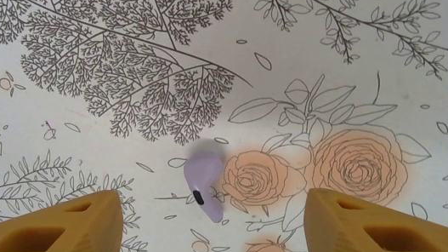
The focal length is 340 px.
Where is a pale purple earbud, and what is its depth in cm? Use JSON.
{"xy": [204, 168], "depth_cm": 13.6}
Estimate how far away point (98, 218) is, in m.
0.08
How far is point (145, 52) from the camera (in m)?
0.14
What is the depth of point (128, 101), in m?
0.14
